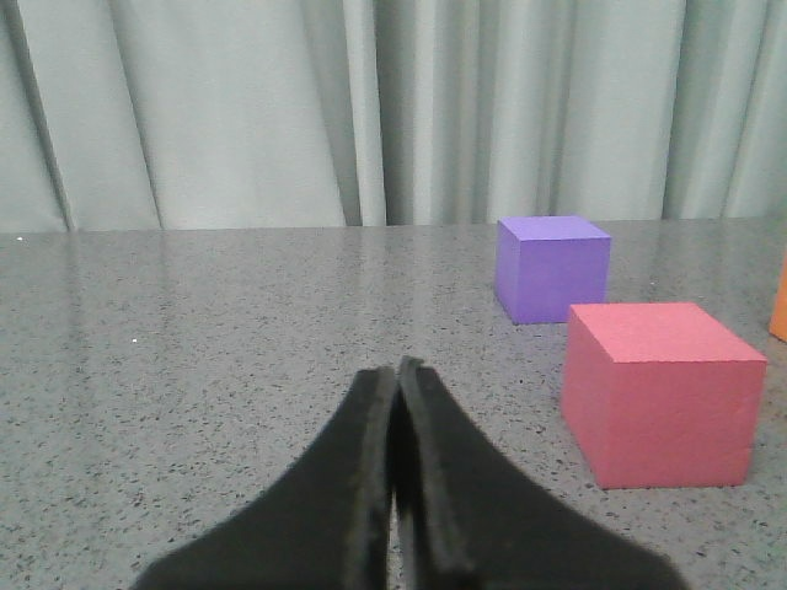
- would the purple cube be more than 10 cm across
(yes/no)
- No.
- How far into the scene is the purple cube, counting from the camera (cm)?
- Around 39.3 cm.
